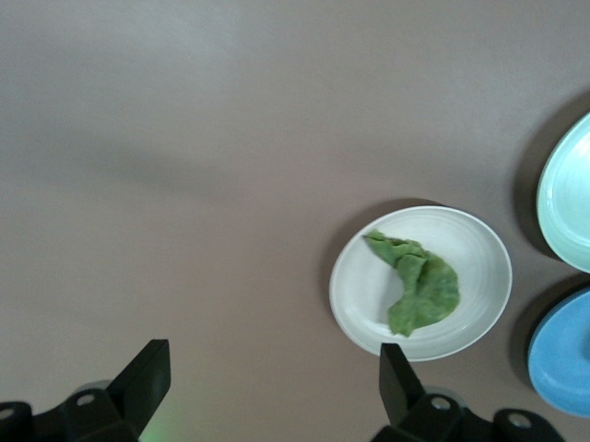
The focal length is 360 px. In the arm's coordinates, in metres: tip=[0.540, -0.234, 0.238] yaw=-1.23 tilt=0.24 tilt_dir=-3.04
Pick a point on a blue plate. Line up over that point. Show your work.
Blue plate: pixel (560, 344)
Where the gripper would land: (300, 209)
Error right in the image ~ 0.315 m
Error up in the image ~ -0.174 m
Image right, in the arm's axes = (cos(yaw), sin(yaw)) = (cos(-1.23), sin(-1.23)) = (0.334, -0.942)
Image up, in the arm's axes = (-sin(yaw), cos(yaw)) = (0.942, 0.334)
Move = error right * image right + error up * image up = 0.315 * (0.334, -0.942) + (-0.174) * (0.942, 0.334) = (-0.059, -0.355) m
Target = tip + move = (0.540, -0.234) + (-0.059, -0.355) = (0.481, -0.589) m
Distance to move = sqrt((-0.059)**2 + (-0.355)**2) = 0.360 m
Lined up before the move (within 0.02 m)? 0.360 >= 0.02, so no
